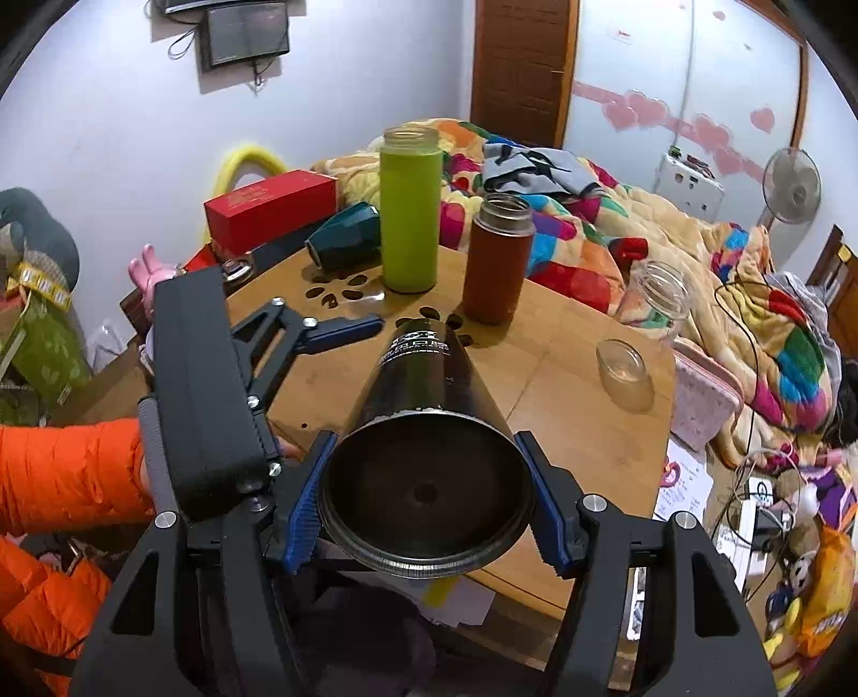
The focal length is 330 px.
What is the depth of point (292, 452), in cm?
23.7
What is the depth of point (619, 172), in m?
1.589
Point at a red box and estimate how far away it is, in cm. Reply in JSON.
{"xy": [268, 208], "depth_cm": 56.6}
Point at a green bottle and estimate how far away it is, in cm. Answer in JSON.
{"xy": [410, 214], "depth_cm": 30.5}
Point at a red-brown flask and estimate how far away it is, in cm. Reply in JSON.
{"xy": [496, 260], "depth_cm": 28.7}
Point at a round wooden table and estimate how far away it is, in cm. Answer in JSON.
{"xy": [563, 385], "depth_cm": 29.6}
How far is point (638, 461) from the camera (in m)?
0.241
